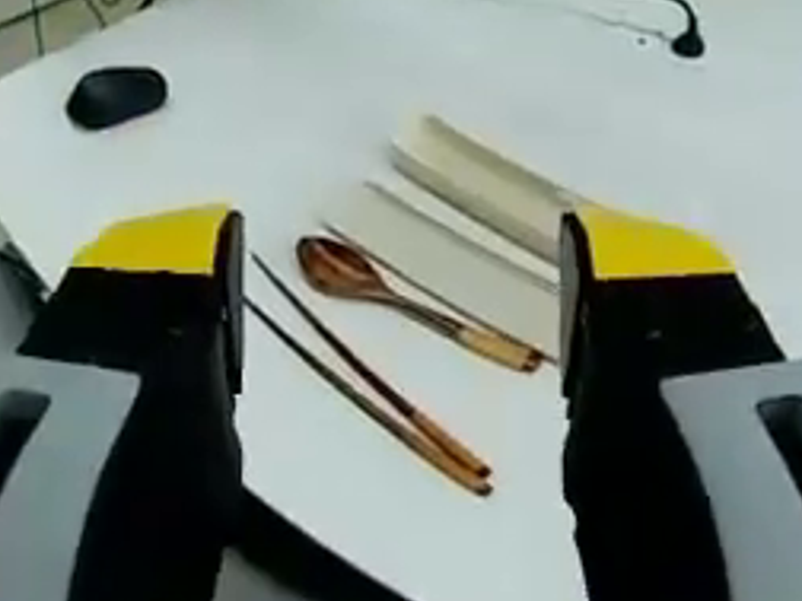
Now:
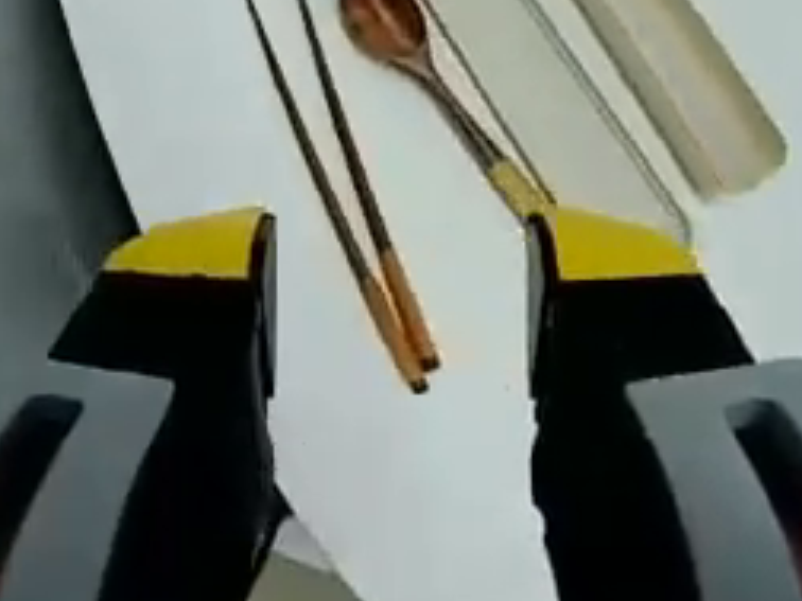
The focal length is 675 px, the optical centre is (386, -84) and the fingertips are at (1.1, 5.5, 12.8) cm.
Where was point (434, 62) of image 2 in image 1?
[387, 285]
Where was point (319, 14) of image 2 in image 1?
[289, 280]
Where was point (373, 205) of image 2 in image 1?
[387, 387]
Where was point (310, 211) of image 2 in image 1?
[342, 408]
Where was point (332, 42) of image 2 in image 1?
[306, 296]
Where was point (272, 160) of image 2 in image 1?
[292, 383]
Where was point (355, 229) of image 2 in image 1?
[380, 405]
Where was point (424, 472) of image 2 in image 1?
[499, 548]
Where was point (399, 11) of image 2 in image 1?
[348, 260]
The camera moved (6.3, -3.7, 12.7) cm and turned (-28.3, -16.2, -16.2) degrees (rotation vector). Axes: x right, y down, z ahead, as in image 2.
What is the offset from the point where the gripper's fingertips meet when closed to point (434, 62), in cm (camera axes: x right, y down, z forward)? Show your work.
Match in image 1: (387, 285)
Lens distortion: too large to triangulate
Estimated depth ≈ 35.5 cm
Right of the camera = (x - centre x) × depth / focal length = (434 - 386) × 35.5 / 675 = 2.5 cm
Down from the camera = (y - centre y) × depth / focal length = (62 - (-84)) × 35.5 / 675 = 7.7 cm
Offset = (right, down, depth) - fingertips = (2.5, 7.7, 35.5) - (1.1, 5.5, 12.8) = (1.4, 2.2, 22.7) cm
Between the fingers? no
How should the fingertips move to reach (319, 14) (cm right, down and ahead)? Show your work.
Match in image 1: (289, 280)
Lens distortion: too large to triangulate
Estimated depth ≈ 36.9 cm
Right of the camera = (x - centre x) × depth / focal length = (319 - 386) × 36.9 / 675 = -3.7 cm
Down from the camera = (y - centre y) × depth / focal length = (14 - (-84)) × 36.9 / 675 = 5.4 cm
Offset = (right, down, depth) - fingertips = (-3.7, 5.4, 36.9) - (1.1, 5.5, 12.8) = (-4.8, -0.1, 24.1) cm
Between the fingers? no
